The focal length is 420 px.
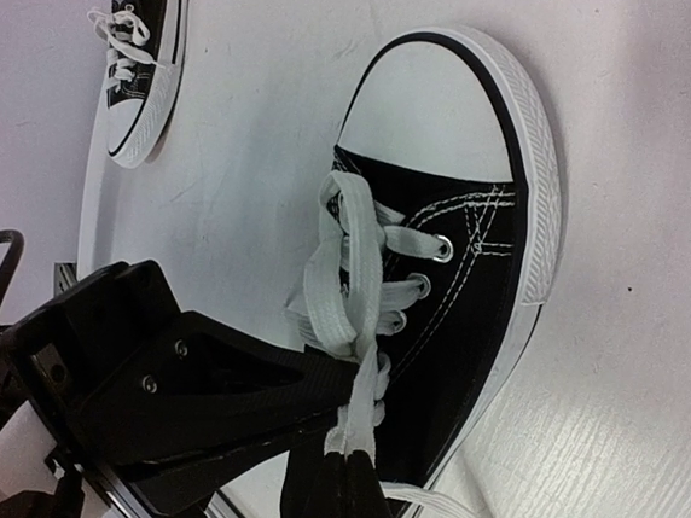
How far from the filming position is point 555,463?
132mm

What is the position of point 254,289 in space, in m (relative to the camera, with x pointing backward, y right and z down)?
(-0.248, -0.055, 0.018)

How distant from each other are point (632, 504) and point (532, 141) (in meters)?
0.135

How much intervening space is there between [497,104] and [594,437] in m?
0.120

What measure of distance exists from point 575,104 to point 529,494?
15.0 centimetres

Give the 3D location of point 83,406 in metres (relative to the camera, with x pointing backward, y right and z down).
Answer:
(-0.103, -0.078, 0.044)

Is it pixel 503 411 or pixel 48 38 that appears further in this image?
pixel 48 38

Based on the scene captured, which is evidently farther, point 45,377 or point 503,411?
point 503,411

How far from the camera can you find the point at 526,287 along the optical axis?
0.397ft

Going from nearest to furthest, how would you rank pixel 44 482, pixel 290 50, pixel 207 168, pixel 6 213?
pixel 44 482, pixel 290 50, pixel 207 168, pixel 6 213

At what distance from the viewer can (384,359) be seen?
0.146 m

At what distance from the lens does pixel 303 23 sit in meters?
0.219

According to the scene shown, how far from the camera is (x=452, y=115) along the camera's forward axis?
4.72 inches

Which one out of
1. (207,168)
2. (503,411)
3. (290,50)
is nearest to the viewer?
(503,411)

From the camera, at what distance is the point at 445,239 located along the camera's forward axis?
127 mm

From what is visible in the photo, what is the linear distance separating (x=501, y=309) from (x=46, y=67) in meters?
0.646

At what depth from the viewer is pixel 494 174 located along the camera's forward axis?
11.7cm

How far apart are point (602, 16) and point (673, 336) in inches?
4.57

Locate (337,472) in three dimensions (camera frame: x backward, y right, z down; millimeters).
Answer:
(-78, -2, 44)

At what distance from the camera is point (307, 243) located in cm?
21.7

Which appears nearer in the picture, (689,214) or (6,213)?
(689,214)

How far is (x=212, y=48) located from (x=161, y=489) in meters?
0.302

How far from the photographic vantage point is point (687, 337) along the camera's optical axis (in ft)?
0.335
